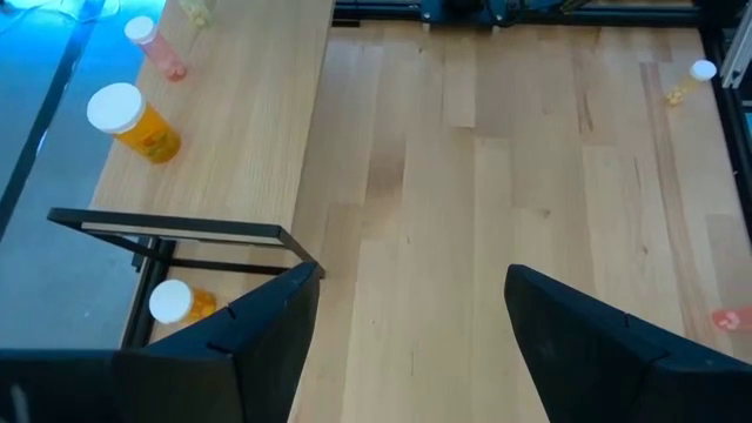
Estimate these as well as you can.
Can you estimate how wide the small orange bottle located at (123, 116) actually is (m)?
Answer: 0.038 m
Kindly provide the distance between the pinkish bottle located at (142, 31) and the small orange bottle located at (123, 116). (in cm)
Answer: 9.5 cm
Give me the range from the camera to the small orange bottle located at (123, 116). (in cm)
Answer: 31.6 cm
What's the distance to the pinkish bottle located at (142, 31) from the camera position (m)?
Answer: 0.349 m
